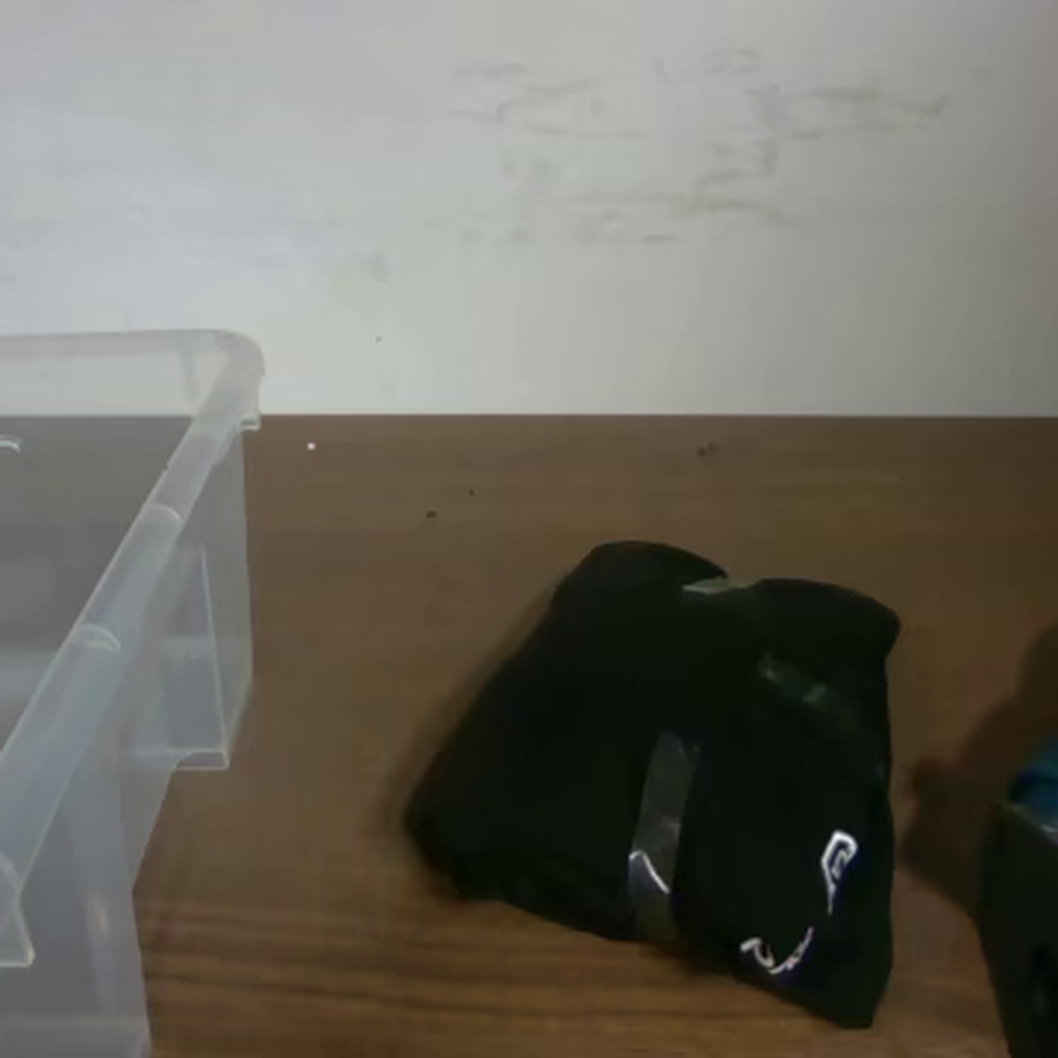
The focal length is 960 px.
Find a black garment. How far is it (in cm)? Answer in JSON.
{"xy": [668, 656], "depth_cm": 31.5}
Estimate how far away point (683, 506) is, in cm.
52.1
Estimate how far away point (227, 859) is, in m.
0.315
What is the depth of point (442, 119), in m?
0.547
